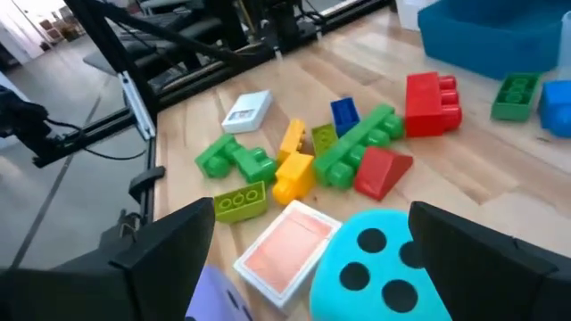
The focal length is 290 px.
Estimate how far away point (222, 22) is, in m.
0.938
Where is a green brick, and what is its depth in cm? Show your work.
Pixel: (241, 204)
Edge pixels: (236, 190), (246, 219)
Size in pixels = √((246 - 236)² + (219 - 190)²) = 31 px
Physical size ≈ 3.5 cm
Distance = focal length · physical size / size in pixels = 290 · 3.5 / 31 = 32.7 cm
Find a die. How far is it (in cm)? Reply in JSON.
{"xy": [371, 286], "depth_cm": 15.6}
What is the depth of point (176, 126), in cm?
58.1
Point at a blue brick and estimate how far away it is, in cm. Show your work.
Pixel: (345, 116)
Edge pixels: (334, 120), (357, 113)
Size in pixels = √((357 - 334)² + (120 - 113)²) = 24 px
Physical size ≈ 3.2 cm
Distance = focal length · physical size / size in pixels = 290 · 3.2 / 24 = 38.7 cm
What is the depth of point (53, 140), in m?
0.637
